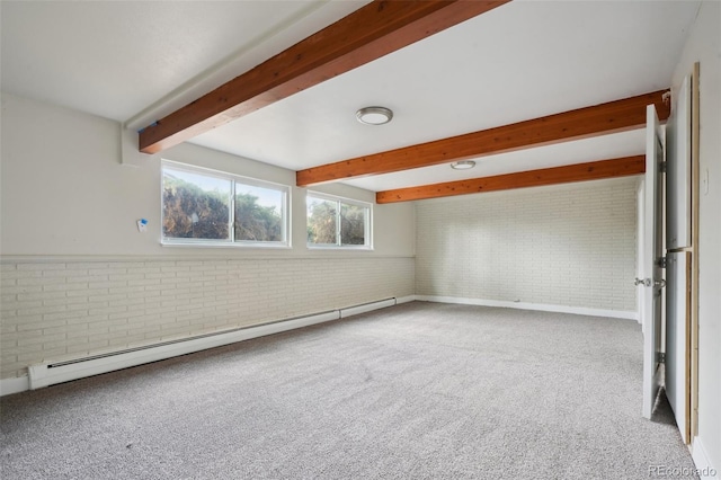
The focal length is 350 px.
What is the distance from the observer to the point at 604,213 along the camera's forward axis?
21.3 ft

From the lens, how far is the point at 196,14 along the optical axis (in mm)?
1948

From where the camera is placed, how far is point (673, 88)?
260 cm

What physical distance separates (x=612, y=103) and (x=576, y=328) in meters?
3.56

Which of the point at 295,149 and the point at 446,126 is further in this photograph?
the point at 295,149

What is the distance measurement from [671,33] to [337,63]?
2.01 m

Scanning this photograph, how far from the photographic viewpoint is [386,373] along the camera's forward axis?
3.32 metres

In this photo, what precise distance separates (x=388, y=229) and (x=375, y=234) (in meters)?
0.51

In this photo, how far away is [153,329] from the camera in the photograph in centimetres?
380

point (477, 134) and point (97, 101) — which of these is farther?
point (477, 134)

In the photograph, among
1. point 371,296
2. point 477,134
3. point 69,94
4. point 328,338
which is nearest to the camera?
point 69,94

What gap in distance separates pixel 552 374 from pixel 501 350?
83 cm

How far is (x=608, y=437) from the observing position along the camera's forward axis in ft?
7.07

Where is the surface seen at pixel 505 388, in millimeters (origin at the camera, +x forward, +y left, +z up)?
(2959, -1221, -1249)

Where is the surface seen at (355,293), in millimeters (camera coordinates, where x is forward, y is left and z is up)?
(6844, 99, -1044)

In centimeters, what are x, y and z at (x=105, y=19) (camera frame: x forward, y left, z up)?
(201, 146, 126)

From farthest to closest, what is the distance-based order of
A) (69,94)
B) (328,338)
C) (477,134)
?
(328,338)
(477,134)
(69,94)

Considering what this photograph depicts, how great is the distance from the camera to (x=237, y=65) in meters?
2.47

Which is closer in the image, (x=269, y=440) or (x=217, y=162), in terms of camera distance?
(x=269, y=440)

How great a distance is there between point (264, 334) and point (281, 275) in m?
0.89

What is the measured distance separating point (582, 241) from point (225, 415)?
22.2 feet

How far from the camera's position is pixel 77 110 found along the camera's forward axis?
332 cm

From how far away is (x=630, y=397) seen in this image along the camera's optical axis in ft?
9.07
